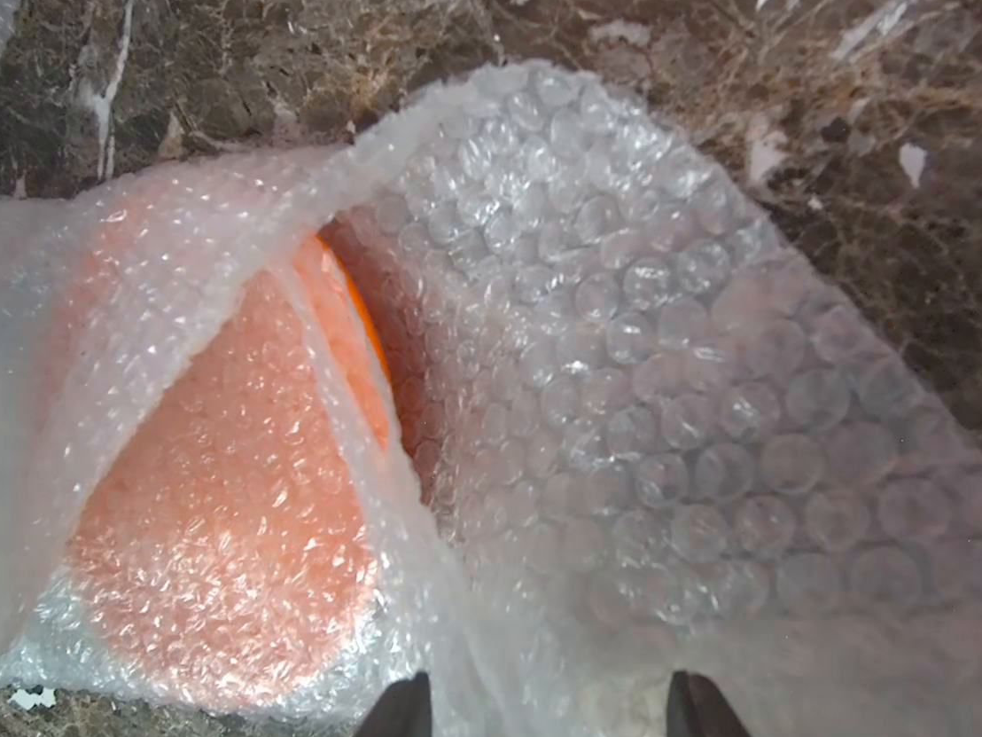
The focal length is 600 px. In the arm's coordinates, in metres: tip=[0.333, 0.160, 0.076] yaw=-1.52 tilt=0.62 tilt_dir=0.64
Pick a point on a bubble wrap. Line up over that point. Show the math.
Bubble wrap: pixel (681, 481)
Going straight down, the gripper lands at: (622, 605)
Offset right in the picture ≈ 0.013 m
Offset up in the picture ≈ 0.028 m
Picture right, in the arm's axes = (cos(yaw), sin(yaw)) = (cos(-1.52), sin(-1.52)) = (0.051, -0.999)
Picture up, in the arm's axes = (-sin(yaw), cos(yaw)) = (0.999, 0.051)
Move = offset right × picture right + offset up × picture up = 0.013 × (0.051, -0.999) + 0.028 × (0.999, 0.051) = (0.029, -0.012) m
New position = tip + move = (0.333, 0.160) + (0.029, -0.012) = (0.362, 0.148) m
Distance to move = √(0.029² + (-0.012)²) = 0.031 m
Already lined up (within 0.02 m)? 0.031 ≥ 0.02, so no
